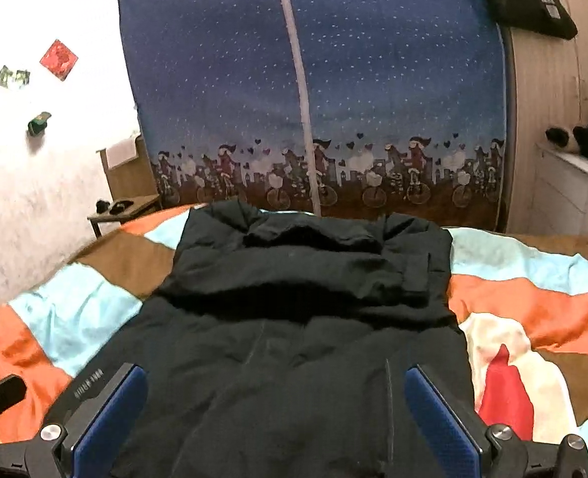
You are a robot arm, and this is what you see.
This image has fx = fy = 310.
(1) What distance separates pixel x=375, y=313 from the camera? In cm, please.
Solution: 40.4 cm
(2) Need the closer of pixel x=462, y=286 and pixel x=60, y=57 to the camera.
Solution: pixel x=462, y=286
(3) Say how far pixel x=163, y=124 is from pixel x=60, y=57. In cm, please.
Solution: 174.2 cm
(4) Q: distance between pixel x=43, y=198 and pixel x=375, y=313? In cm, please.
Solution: 237.4 cm
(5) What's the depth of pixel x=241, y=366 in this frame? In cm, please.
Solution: 35.7 cm
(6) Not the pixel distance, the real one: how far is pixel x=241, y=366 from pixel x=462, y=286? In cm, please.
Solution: 39.0 cm
